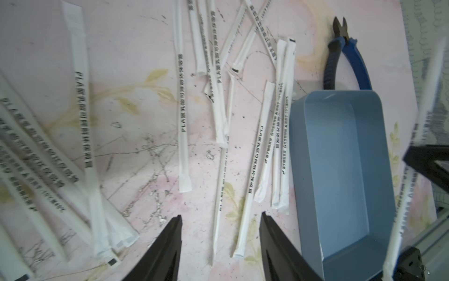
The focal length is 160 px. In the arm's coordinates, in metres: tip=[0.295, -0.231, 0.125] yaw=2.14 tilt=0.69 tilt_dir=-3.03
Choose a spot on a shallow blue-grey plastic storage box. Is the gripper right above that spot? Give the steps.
Shallow blue-grey plastic storage box: at (339, 149)
Spot straight below the gripper: (192, 192)
Offset right in the picture ≈ 0.262 m
Offset up in the picture ≈ 0.055 m
Picture right, in the arm's axes = (cos(yaw), sin(yaw)) = (cos(2.14), sin(2.14)) = (-0.539, 0.842)
Picture up, in the arm's axes = (-sin(yaw), cos(yaw)) = (-0.842, -0.539)
Move = offset right × picture right + offset up × picture up = 0.262 × (-0.539, 0.842) + 0.055 × (-0.842, -0.539) = (-0.188, 0.191) m
Goal = tip + move = (0.295, -0.231) + (-0.188, 0.191) = (0.107, -0.040) m
Length of the move = √((-0.188)² + 0.191²) = 0.268 m
Lined up (within 0.02 m)? 0.268 ≥ 0.02, so no
